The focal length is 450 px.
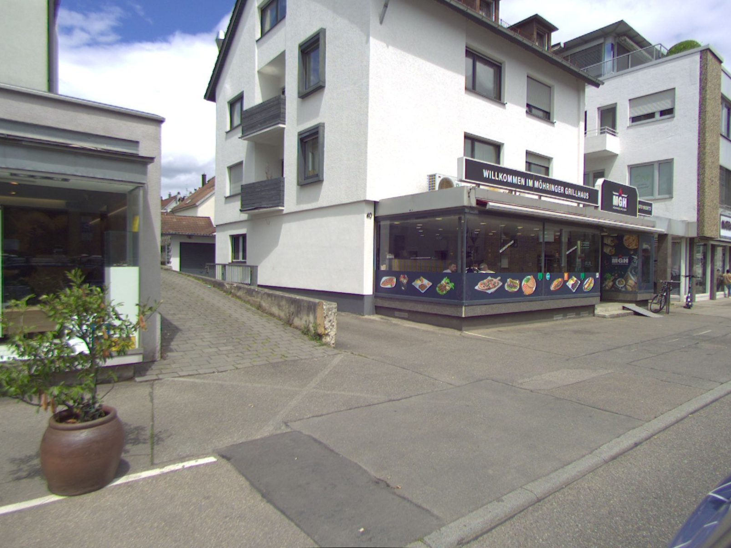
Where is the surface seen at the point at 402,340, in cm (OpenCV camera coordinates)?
(68, 120, 850)

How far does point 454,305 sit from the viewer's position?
33.3 ft

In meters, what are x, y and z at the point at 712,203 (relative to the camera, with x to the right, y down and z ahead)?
(15.22, -2.98, 20.14)

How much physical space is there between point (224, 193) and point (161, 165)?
14.0 m

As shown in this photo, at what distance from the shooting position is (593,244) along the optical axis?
1682 centimetres

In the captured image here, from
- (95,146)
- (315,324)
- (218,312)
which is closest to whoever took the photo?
(95,146)

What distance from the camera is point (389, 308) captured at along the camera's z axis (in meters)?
11.9

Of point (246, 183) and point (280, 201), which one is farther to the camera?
point (246, 183)

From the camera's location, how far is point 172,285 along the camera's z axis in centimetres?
1097

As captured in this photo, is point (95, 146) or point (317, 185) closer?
point (95, 146)

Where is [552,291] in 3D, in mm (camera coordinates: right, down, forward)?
(4935, 446, 12100)

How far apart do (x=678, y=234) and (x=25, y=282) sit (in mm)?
24145

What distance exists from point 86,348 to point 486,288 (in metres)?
7.90

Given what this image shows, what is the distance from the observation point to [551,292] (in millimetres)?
12125

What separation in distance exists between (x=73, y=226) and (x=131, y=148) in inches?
225

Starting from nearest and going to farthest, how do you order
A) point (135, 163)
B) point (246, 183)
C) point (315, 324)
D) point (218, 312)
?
point (135, 163) → point (315, 324) → point (218, 312) → point (246, 183)

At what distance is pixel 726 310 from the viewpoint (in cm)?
1661

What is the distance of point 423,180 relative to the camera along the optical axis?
13018 millimetres

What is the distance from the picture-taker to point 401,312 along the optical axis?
11.6 meters

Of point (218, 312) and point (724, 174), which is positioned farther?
point (724, 174)

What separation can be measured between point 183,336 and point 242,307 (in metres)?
2.37

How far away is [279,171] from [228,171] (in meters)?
2.96

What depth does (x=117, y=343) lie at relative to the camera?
16.7 feet
